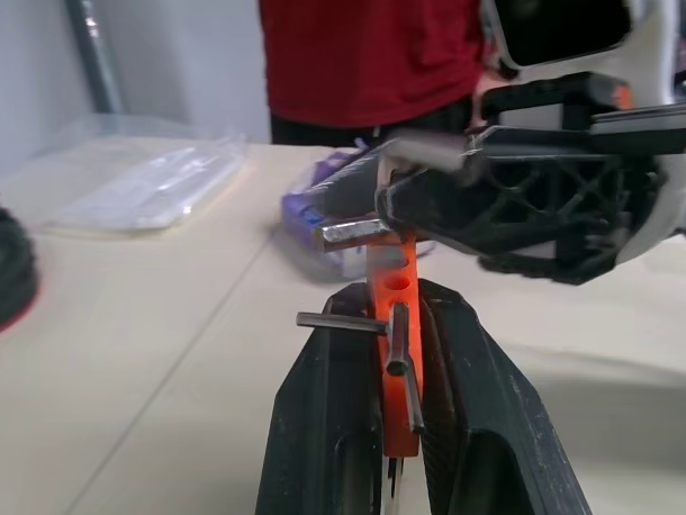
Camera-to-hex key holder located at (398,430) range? Approximately 6.7 cm.
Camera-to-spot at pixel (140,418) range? Approximately 24.4 cm.
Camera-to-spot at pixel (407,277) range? Approximately 8.1 cm.
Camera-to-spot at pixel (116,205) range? Approximately 45.7 cm.
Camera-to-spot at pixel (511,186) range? Approximately 9.6 cm.
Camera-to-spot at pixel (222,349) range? Approximately 29.1 cm.
